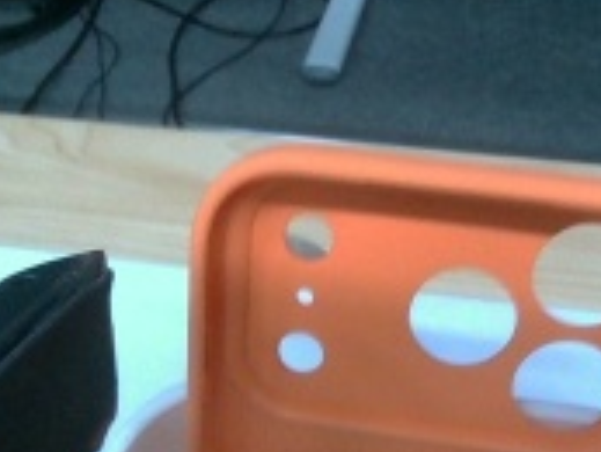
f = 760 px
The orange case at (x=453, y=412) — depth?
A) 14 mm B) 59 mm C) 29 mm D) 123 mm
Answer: D) 123 mm
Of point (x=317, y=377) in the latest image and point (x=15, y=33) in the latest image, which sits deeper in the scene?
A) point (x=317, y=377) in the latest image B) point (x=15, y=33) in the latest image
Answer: B) point (x=15, y=33) in the latest image
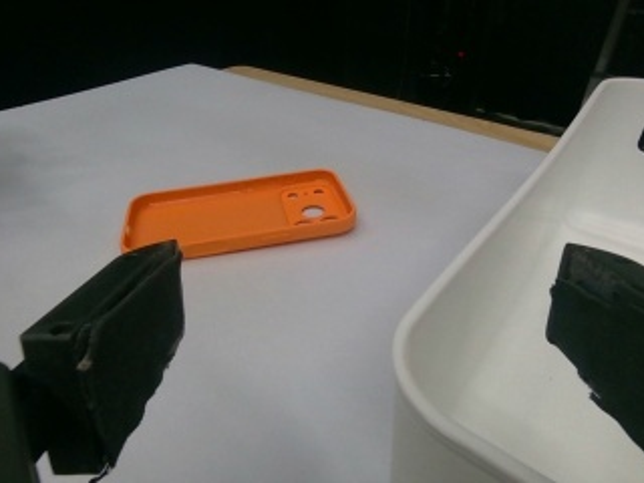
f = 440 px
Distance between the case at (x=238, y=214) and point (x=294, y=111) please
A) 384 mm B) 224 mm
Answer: B) 224 mm
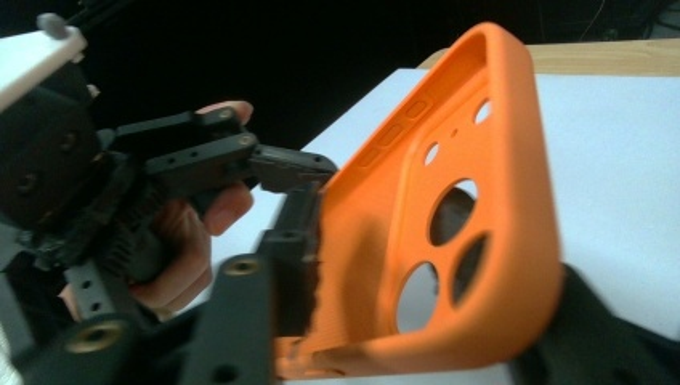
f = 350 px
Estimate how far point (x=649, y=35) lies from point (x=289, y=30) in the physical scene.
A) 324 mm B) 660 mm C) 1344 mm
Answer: C) 1344 mm
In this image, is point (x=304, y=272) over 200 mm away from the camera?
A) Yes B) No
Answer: B) No
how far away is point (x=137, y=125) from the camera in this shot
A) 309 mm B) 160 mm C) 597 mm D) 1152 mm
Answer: B) 160 mm
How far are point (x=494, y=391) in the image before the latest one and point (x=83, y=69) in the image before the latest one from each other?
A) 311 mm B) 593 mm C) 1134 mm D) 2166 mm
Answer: C) 1134 mm
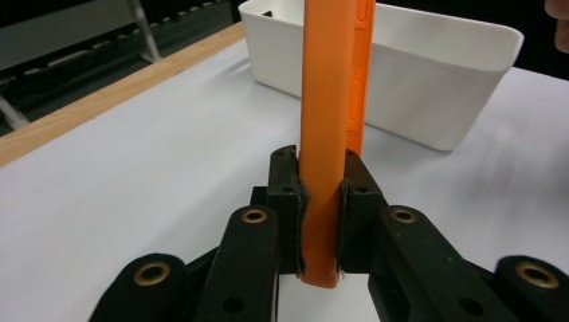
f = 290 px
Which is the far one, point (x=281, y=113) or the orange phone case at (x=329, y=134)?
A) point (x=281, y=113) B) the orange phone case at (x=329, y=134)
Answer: A) point (x=281, y=113)
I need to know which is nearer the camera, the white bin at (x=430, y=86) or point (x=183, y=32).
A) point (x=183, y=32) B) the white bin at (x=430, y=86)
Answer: B) the white bin at (x=430, y=86)
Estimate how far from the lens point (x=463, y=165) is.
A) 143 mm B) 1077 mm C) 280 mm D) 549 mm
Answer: C) 280 mm
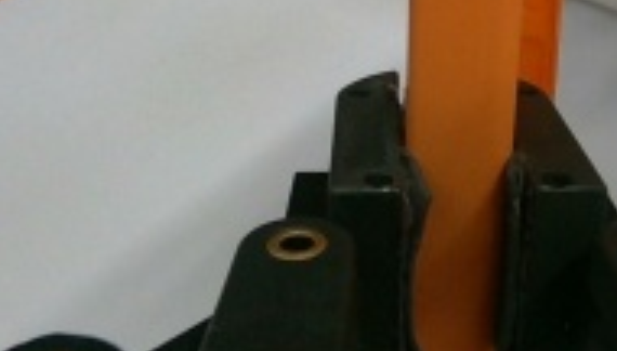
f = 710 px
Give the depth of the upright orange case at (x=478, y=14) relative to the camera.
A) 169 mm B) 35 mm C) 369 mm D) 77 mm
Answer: D) 77 mm
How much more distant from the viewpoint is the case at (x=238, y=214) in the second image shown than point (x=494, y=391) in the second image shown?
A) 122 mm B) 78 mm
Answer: A) 122 mm
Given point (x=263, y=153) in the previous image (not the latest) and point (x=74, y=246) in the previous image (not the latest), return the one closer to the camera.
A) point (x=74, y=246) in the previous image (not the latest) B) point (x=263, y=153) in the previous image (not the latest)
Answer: A) point (x=74, y=246) in the previous image (not the latest)
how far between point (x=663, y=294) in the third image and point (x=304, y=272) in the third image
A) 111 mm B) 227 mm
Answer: B) 227 mm
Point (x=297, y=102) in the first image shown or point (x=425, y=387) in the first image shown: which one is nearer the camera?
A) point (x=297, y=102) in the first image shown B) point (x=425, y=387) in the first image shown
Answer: B) point (x=425, y=387) in the first image shown
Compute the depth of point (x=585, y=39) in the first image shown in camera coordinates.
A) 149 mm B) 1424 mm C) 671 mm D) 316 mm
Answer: B) 1424 mm
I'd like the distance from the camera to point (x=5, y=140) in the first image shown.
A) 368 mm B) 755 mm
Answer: A) 368 mm
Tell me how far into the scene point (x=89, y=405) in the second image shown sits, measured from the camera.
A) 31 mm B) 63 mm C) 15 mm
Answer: B) 63 mm
